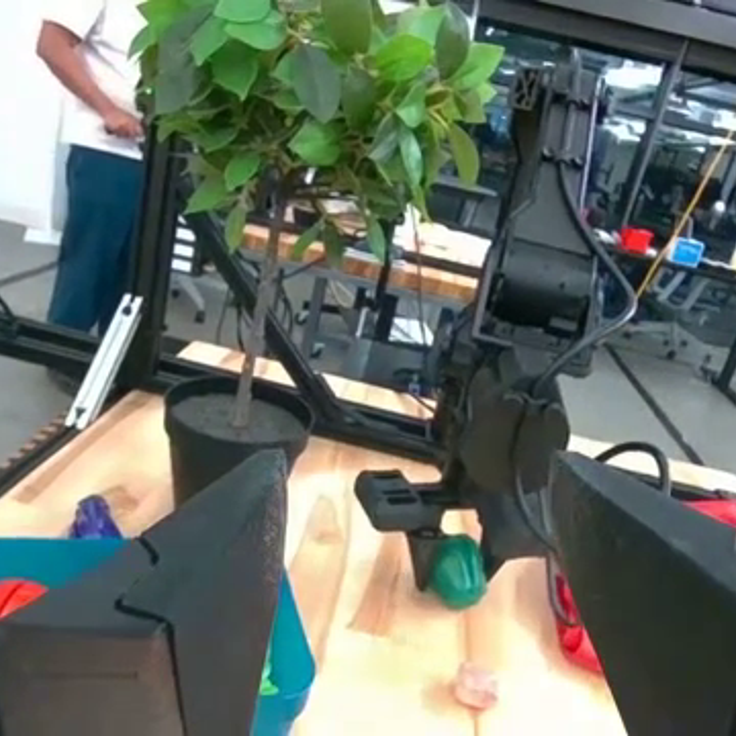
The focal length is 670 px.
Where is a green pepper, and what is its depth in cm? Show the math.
Position in the image: (454, 563)
Edge pixels: (457, 536), (457, 608)
Size in the image = 608 - 536 = 72 px
Real size ≈ 5.3 cm
Depth = focal length × real size / size in the image = 670 × 5.3 / 72 = 49.3 cm
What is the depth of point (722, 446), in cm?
336.5
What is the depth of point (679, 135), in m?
4.123
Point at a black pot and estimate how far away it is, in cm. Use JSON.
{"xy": [209, 448], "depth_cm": 48.6}
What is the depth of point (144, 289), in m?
0.697
